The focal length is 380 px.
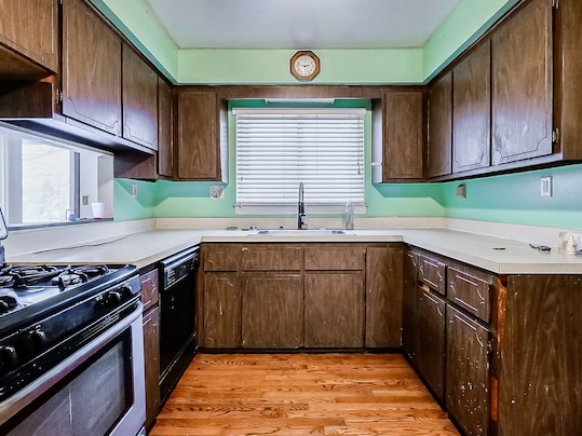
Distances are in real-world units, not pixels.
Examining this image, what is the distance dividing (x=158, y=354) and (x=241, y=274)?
976 mm

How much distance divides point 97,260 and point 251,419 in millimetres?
1161

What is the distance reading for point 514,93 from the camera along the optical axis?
74.5 inches

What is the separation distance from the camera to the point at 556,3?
1.61m

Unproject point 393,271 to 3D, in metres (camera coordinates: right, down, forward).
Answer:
(0.78, 0.40, 2.84)

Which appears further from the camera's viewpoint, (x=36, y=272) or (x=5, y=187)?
(x=5, y=187)

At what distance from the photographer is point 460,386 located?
1852 mm

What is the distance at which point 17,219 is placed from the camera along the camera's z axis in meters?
1.97

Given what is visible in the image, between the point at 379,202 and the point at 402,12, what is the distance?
5.09ft

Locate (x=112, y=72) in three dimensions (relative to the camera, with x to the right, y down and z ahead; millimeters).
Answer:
(-970, -792, 2061)

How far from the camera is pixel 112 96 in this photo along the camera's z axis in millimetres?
2056

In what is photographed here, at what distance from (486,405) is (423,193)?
7.01 ft

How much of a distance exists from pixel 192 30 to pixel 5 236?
2.01 metres

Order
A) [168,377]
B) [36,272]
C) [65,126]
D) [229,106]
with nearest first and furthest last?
[36,272] < [65,126] < [168,377] < [229,106]

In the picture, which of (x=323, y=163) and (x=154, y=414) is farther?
(x=323, y=163)

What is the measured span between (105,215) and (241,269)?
3.37ft

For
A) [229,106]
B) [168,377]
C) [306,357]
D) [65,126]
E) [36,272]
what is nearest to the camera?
[36,272]

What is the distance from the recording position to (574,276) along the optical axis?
1.48 meters

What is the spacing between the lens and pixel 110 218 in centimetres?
266

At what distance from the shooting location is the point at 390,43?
308cm

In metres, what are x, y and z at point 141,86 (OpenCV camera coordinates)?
(-0.98, -0.87, 2.49)

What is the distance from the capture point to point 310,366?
8.83ft

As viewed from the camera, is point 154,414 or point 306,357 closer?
point 154,414
